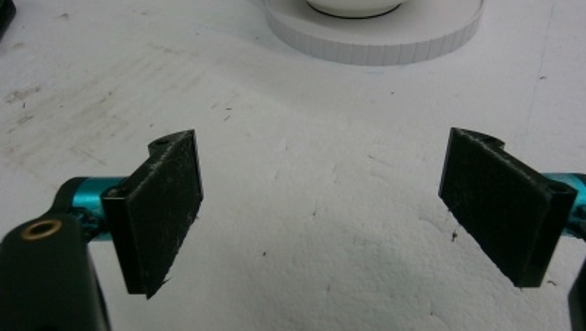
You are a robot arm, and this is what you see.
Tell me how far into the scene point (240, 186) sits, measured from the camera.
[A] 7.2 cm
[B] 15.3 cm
B
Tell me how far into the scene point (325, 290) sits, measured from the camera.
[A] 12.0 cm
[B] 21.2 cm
A
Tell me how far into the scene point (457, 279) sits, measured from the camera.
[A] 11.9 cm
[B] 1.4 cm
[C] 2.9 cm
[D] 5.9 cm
A
